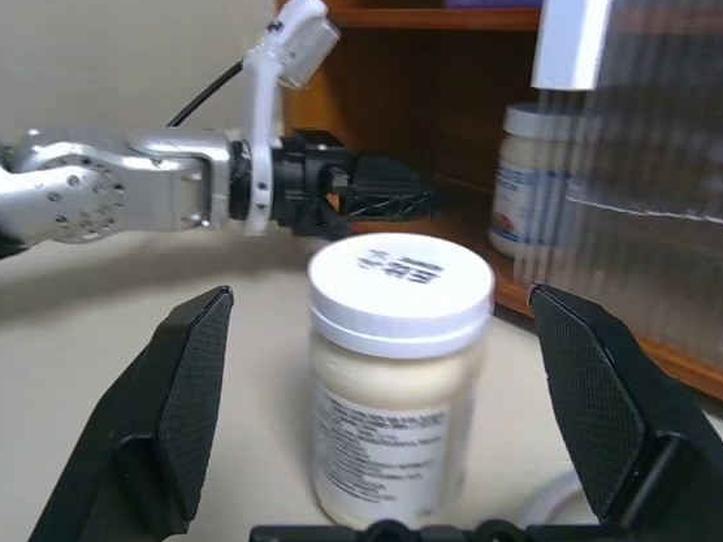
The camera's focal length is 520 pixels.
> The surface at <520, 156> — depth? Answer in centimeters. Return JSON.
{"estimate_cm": 28.9}
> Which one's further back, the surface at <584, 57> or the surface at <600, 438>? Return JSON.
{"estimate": "surface at <584, 57>"}
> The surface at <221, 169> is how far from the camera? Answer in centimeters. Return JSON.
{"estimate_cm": 26.9}
